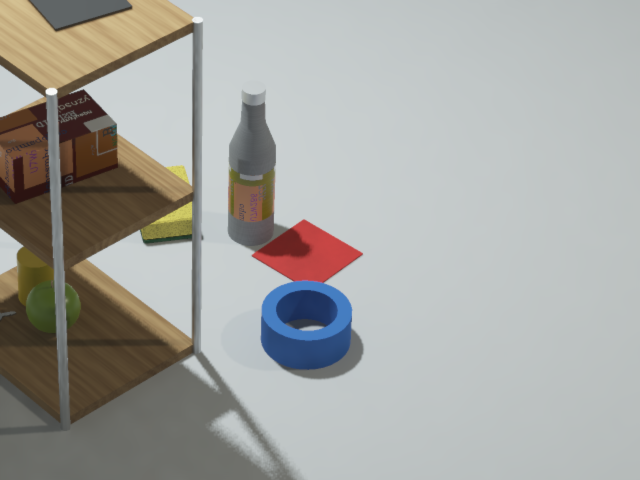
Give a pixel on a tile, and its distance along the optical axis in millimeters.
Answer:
(307, 253), 3189 millimeters

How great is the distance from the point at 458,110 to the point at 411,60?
0.133 m

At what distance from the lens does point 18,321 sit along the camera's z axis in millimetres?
3051

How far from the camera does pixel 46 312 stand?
9.831ft

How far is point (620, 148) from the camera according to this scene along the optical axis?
11.125 ft

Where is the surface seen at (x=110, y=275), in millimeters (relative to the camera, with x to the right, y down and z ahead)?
(-266, 45, 3146)

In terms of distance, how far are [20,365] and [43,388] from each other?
0.165ft

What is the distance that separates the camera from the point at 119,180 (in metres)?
2.890

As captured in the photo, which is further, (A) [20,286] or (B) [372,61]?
(B) [372,61]

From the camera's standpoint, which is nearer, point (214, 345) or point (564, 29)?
point (214, 345)

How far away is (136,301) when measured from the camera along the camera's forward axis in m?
3.088

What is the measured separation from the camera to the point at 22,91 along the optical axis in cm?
344.4

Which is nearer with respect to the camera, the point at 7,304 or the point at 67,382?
the point at 67,382

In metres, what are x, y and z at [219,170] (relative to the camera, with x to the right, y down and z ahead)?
(-0.135, -0.093, 3.322)

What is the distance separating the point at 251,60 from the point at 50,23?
835 mm

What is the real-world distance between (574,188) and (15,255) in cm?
75.1

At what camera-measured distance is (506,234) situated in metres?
3.238

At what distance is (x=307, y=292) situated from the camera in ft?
10.060
